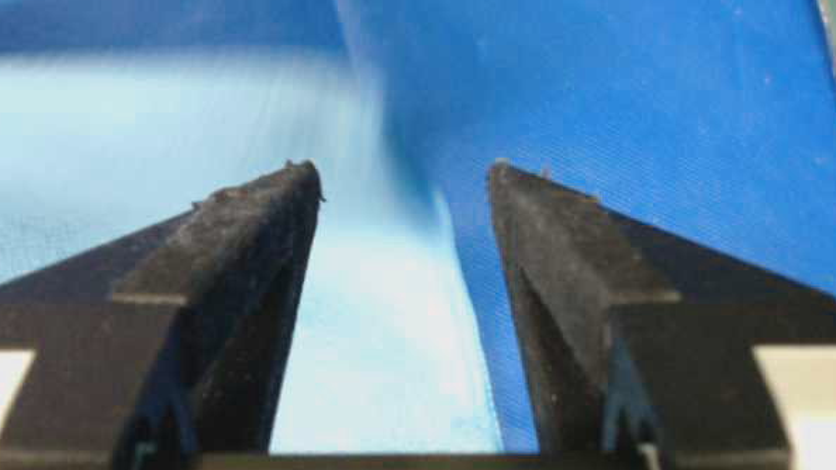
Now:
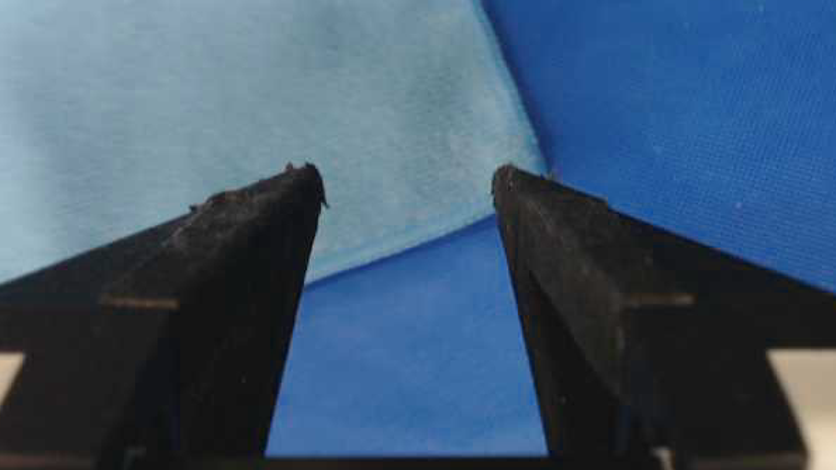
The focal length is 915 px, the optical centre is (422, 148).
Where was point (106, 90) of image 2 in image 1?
hidden
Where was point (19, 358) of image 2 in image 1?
on the gripper
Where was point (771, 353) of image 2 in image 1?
on the gripper
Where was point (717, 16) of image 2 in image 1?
hidden
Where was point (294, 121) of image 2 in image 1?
hidden
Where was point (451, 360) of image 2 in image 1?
out of view
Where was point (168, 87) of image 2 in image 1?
hidden
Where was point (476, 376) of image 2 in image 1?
out of view
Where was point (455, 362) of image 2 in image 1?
out of view
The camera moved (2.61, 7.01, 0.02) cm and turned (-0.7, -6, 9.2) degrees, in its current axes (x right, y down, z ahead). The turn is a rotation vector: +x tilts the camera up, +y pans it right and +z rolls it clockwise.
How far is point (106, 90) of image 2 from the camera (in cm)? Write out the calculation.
In image 1: hidden, so can't triangulate
Depth ~ 24.7 cm
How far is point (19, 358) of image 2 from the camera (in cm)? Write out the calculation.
In image 1: it moves with the camera, so can't triangulate
Depth ~ 7.8 cm
